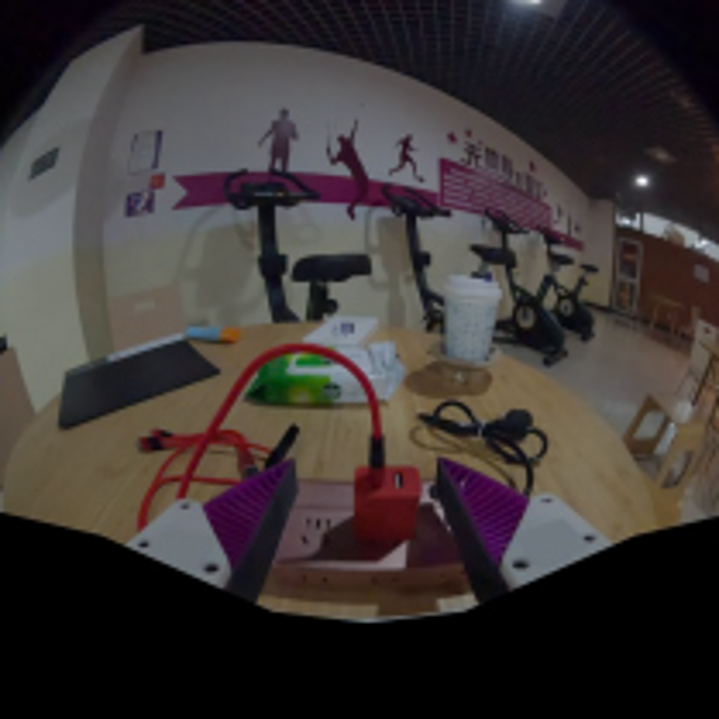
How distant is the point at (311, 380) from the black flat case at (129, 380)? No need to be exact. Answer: 33 cm
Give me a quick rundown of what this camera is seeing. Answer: A gripper with purple ribbed fingers is at a wooden table, close to a power strip with a red charger plugged in. Cables, a green and white soft pack, a dark flat item and a lidded cup are also on the table. Exercise bikes stand behind it, along a wall decorated with sports silhouettes.
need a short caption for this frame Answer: A gripper reaches toward a red charger on a table in a room with exercise bikes.
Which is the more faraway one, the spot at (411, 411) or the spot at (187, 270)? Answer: the spot at (187, 270)
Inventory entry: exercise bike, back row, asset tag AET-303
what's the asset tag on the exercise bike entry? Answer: The asset tag is AET-303.
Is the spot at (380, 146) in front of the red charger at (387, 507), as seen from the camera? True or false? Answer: false
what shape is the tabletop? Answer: It looks round, with a curved edge.
